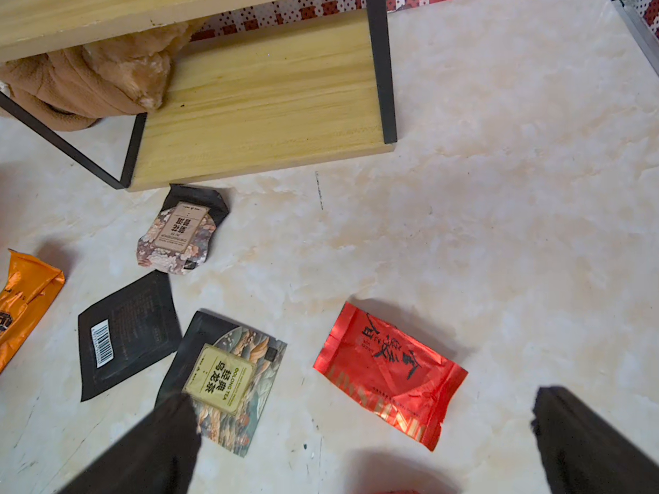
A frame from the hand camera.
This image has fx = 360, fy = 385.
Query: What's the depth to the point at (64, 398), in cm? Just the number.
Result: 34.8
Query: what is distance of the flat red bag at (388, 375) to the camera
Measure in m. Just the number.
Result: 0.272
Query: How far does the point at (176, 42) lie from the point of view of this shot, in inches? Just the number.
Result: 16.6
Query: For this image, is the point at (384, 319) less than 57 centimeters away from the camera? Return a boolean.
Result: true
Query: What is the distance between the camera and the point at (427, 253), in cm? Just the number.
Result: 31.9
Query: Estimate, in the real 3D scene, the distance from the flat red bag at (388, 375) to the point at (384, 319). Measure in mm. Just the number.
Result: 48
